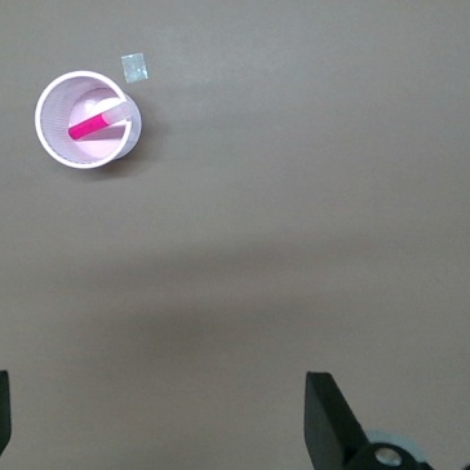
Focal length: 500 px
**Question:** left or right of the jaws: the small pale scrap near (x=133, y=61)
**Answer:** left

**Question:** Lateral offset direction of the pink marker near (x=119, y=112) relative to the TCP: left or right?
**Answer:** left

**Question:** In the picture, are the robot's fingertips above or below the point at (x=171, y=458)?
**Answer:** above

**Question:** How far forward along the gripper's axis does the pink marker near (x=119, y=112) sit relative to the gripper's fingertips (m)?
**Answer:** about 0.297m

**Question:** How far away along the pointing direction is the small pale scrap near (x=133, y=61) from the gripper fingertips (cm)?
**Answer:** about 40.5cm

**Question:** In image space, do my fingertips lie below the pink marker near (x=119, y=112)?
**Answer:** yes

